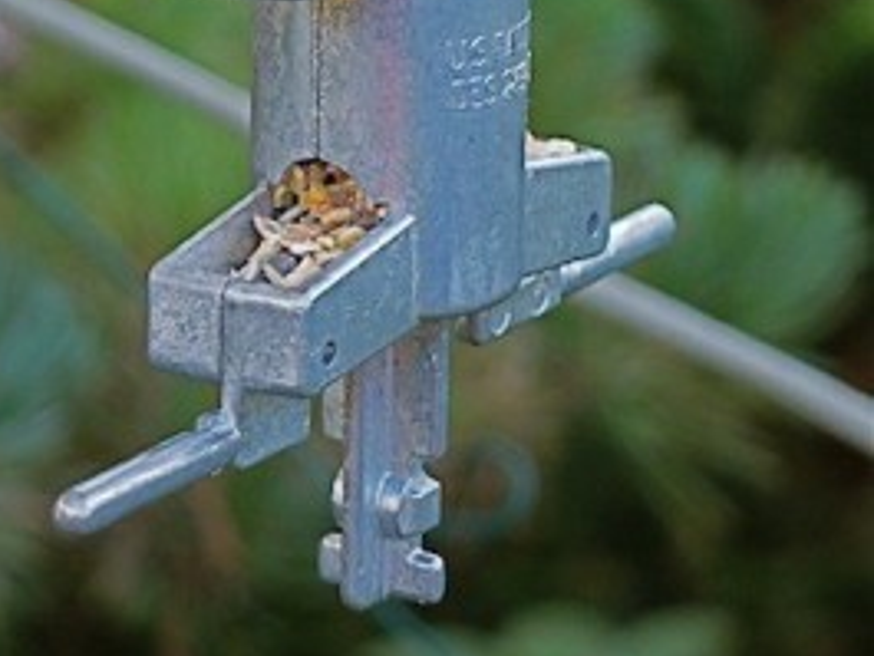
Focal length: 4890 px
Query: Jaw opening for the metal bar @ (150,476) in inches?
Result: 0.2 inches.
Query: Camera-to-metal bar @ (150,476) range in inches?
Result: 23.2 inches.
